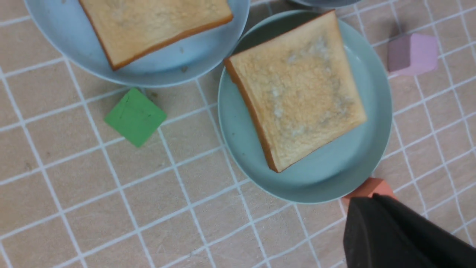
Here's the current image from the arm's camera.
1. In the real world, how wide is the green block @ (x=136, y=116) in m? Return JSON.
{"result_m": 0.036}
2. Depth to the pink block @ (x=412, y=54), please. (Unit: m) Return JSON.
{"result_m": 0.350}
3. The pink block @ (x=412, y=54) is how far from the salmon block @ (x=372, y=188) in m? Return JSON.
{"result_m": 0.146}
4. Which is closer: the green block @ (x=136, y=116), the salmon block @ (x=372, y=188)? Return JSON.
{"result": "green block"}
